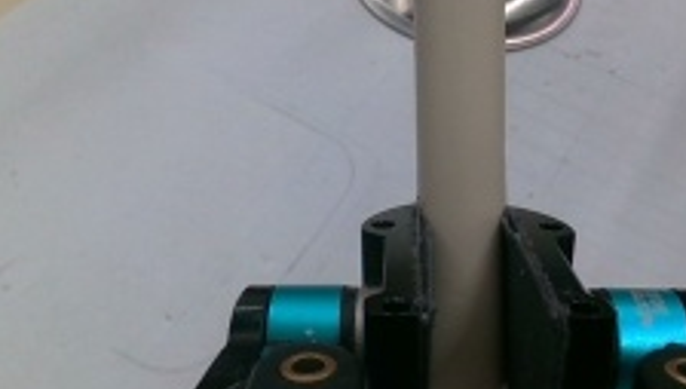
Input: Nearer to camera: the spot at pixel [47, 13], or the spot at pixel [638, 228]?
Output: The spot at pixel [638, 228].
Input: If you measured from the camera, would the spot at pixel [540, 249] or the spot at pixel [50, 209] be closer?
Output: The spot at pixel [540, 249] is the nearer one.
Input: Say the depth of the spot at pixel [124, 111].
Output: The spot at pixel [124, 111] sits about 35.3 centimetres away.
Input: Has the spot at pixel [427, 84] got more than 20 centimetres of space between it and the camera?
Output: nope
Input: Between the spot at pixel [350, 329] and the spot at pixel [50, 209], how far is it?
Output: The distance is about 27.2 centimetres.
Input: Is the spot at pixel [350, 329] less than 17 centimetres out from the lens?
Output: yep
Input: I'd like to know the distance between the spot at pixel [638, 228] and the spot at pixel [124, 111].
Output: Looks like 26.5 centimetres.
